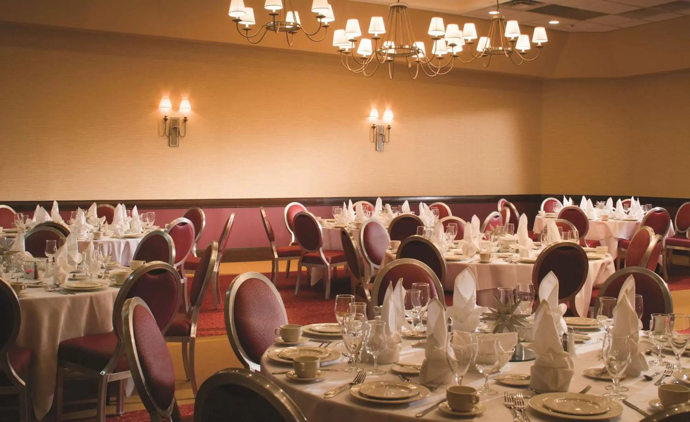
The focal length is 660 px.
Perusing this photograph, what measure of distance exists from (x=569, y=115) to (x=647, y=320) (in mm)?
10134

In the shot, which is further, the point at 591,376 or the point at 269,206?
the point at 269,206

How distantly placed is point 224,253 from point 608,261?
255 inches

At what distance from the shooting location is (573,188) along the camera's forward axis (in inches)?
520

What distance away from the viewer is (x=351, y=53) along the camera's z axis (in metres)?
9.90

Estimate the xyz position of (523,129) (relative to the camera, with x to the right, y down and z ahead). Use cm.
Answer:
(354, -162, 1317)

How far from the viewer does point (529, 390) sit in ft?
7.16

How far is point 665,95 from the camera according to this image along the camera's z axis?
1218 centimetres

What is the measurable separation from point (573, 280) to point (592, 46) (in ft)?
29.2

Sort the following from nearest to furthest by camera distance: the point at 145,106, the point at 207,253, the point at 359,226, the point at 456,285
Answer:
the point at 456,285 → the point at 207,253 → the point at 359,226 → the point at 145,106

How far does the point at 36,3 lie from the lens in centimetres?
859

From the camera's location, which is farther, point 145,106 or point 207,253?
point 145,106

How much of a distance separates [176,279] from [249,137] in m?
6.86

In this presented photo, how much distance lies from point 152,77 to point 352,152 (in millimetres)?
3512

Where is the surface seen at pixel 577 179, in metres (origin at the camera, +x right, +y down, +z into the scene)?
(4.62, -0.62, 13.20)

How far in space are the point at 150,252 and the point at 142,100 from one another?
5080 millimetres

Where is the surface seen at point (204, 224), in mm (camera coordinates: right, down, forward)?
(-1592, 147, 7512)

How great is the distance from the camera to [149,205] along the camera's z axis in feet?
32.1

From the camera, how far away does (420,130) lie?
12.0m

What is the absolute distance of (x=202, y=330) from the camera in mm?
6242

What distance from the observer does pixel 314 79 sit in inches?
431

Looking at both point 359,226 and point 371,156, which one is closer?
point 359,226

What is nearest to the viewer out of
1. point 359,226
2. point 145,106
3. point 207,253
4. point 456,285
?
point 456,285
